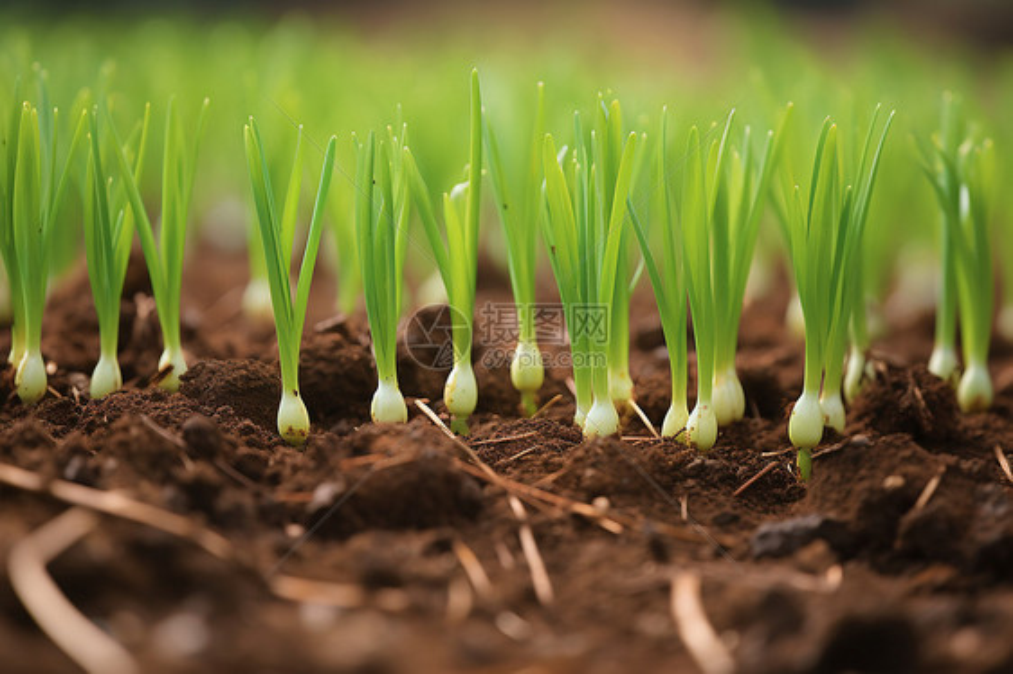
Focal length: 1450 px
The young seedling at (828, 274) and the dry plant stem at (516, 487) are 10.2 cm apart.
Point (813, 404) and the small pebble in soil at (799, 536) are 5.2 cm apart.
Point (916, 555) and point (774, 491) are 4.8 cm apart.
